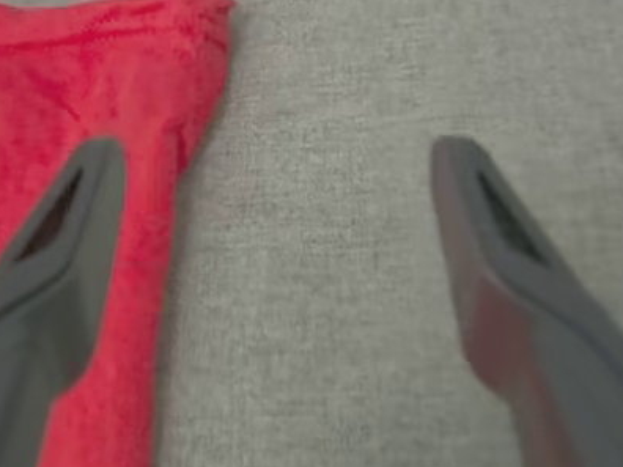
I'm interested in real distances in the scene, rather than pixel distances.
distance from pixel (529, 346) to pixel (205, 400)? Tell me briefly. My estimate is 12.5 centimetres.
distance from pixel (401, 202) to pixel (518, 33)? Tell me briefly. My estimate is 6.2 centimetres.
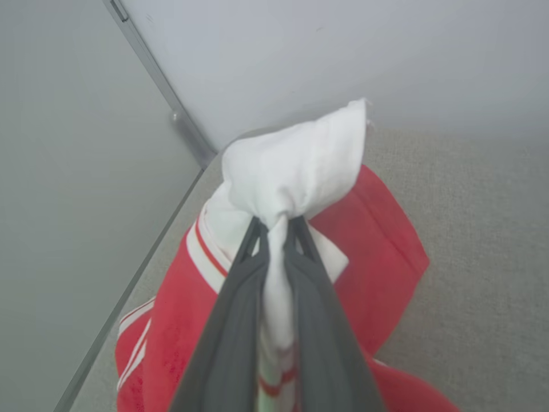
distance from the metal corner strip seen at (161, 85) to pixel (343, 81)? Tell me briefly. My estimate is 36.5 centimetres.
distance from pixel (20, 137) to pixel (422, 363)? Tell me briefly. My estimate is 53.8 centimetres.
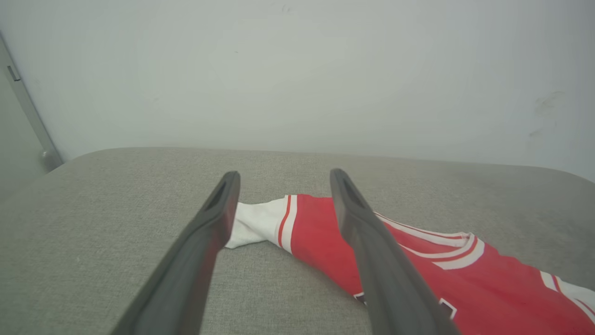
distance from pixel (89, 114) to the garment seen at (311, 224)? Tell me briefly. My estimate is 67.9 centimetres.
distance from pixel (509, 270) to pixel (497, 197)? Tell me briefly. My estimate is 19.1 centimetres.
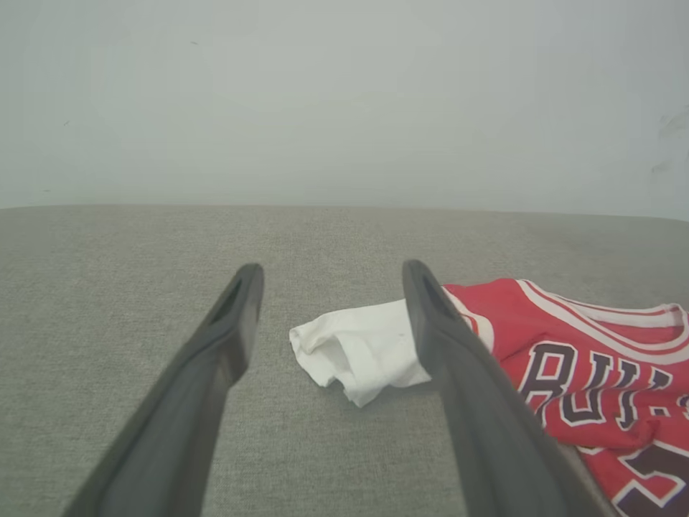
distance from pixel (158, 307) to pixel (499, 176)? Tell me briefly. My estimate is 59.4 centimetres.
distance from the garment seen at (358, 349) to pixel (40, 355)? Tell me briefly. My estimate is 21.3 centimetres.
